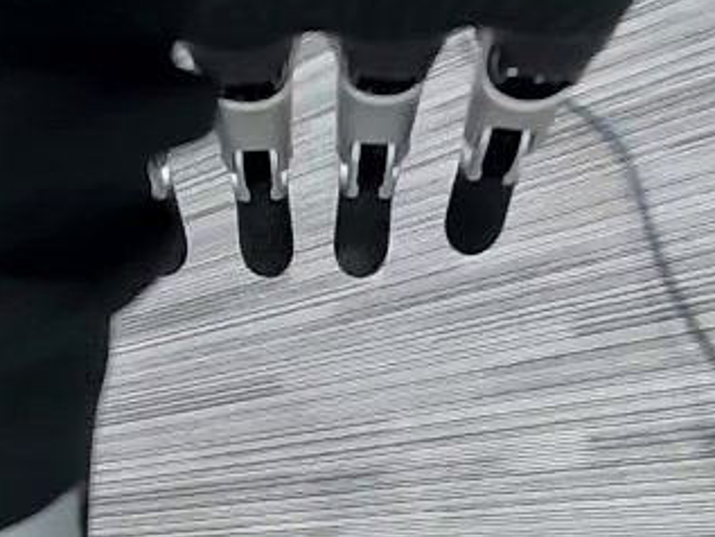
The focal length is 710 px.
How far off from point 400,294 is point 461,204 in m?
0.571

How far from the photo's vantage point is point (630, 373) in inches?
25.31

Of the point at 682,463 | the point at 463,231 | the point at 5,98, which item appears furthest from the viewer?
the point at 682,463

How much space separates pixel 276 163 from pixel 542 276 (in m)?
0.578

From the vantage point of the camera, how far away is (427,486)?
65.9 centimetres

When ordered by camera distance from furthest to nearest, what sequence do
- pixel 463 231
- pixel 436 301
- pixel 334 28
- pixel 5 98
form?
pixel 436 301 > pixel 463 231 > pixel 334 28 > pixel 5 98

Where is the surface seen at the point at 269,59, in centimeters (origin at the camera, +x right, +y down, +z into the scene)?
(-1.3, -2.9, 10.6)

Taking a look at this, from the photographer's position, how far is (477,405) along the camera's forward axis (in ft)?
2.214

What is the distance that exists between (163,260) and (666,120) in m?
0.724

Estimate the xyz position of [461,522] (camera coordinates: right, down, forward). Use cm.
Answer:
(9.6, 22.8, 63.4)

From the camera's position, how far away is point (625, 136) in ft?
2.402

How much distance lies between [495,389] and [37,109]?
2.150 ft

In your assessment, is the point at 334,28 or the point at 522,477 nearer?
the point at 334,28

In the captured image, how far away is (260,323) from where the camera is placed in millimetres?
799

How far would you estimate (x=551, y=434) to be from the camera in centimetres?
64.1

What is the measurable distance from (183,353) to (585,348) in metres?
0.434

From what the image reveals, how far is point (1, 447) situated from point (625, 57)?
786 mm

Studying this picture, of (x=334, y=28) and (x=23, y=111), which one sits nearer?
(x=23, y=111)

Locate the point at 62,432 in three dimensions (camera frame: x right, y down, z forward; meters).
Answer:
(-0.028, 0.015, 0.064)

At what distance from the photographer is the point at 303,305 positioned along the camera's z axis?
789 millimetres

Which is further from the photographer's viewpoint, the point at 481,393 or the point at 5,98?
the point at 481,393

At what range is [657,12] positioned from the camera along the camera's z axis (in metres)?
0.771

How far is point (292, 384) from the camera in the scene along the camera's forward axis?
754mm
